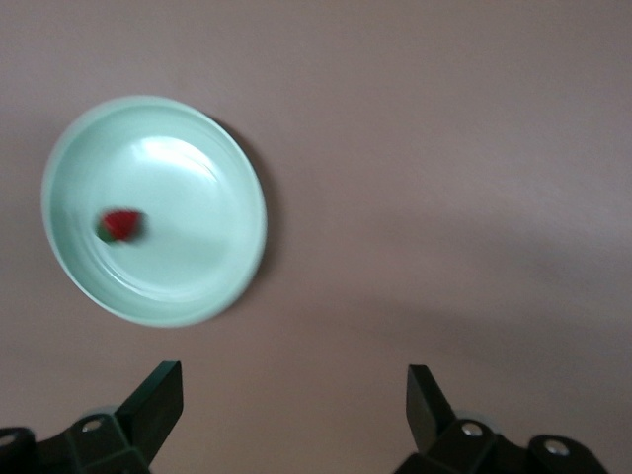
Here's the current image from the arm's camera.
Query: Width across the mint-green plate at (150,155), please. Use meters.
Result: Around 0.204 m, I'd say.
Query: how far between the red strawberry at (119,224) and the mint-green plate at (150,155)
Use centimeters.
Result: Roughly 6.8 cm in a straight line.
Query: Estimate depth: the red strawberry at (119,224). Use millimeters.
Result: I'd estimate 338 mm.
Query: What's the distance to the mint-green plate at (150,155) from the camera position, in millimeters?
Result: About 344 mm.
